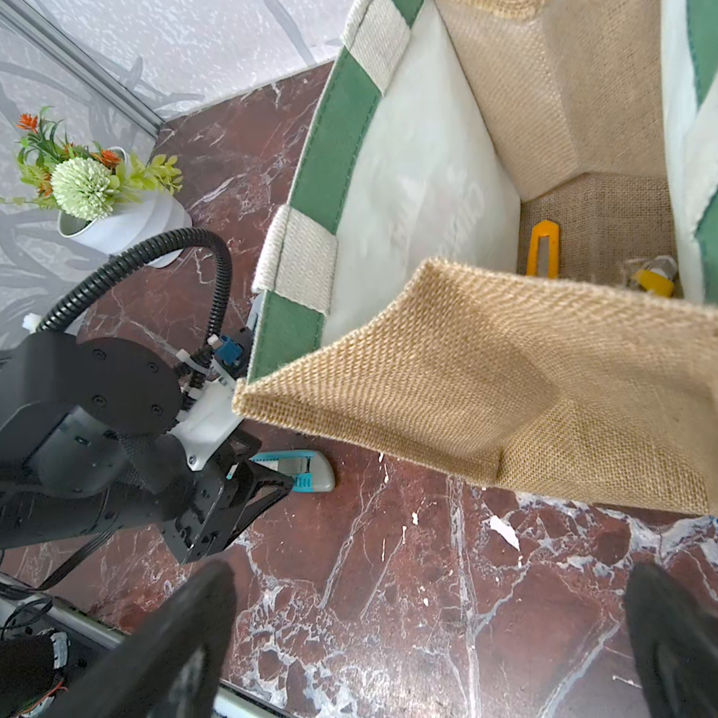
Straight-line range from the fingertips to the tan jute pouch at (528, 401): 16 cm.
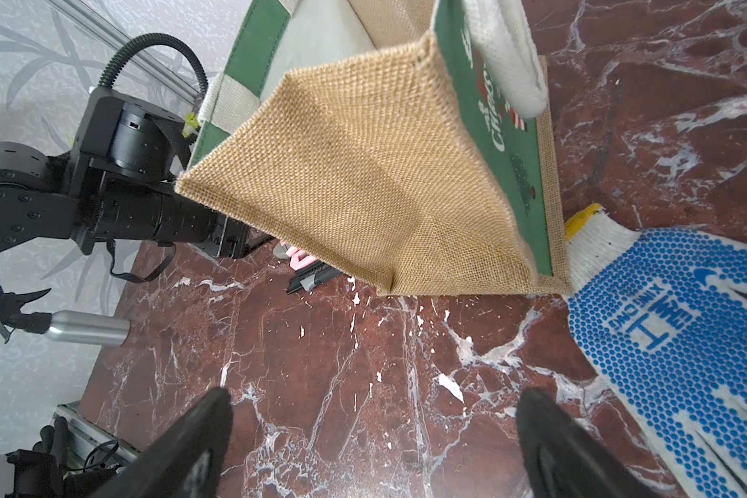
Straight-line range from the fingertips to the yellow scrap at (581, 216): 27 cm.
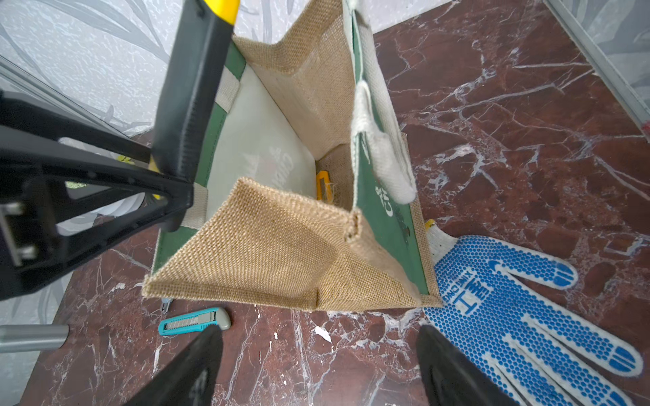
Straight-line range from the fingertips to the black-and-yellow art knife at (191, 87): 13 cm.
